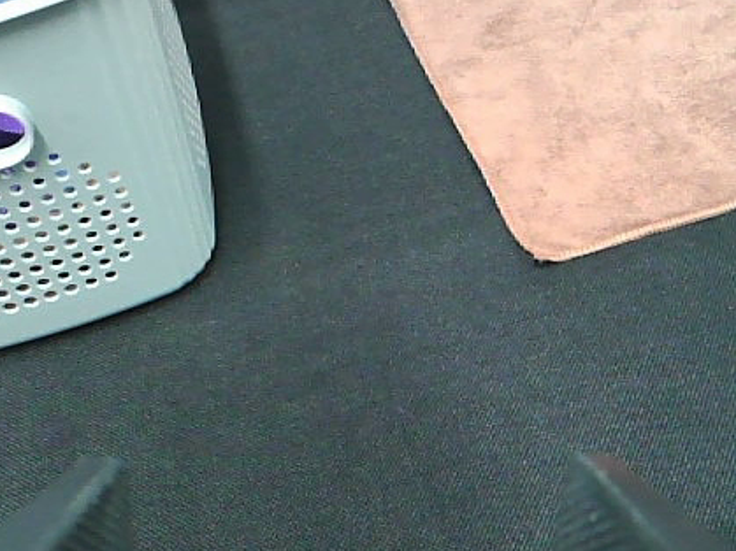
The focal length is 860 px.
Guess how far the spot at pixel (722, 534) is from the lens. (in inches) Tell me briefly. The camera is 14 inches from the spot at pixel (722, 534).
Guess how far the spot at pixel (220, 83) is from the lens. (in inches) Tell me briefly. The camera is 23 inches from the spot at pixel (220, 83).
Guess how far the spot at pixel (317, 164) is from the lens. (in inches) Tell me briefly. The camera is 21 inches from the spot at pixel (317, 164).
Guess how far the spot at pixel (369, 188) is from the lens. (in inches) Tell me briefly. The camera is 20 inches from the spot at pixel (369, 188).
